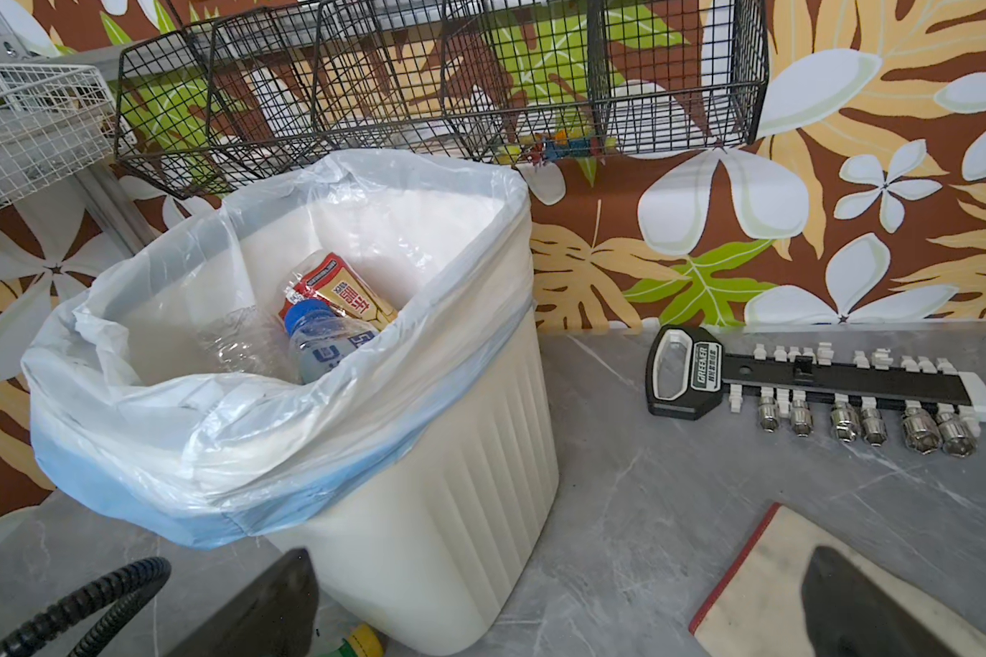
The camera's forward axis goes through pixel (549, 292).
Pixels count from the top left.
Query: If the gripper had to move its fingertip point to the beige glove, what x, y, z displacement in cm along the camera axes (x right, y down, z forward) would that be?
Result: [15.7, 16.2, 27.0]
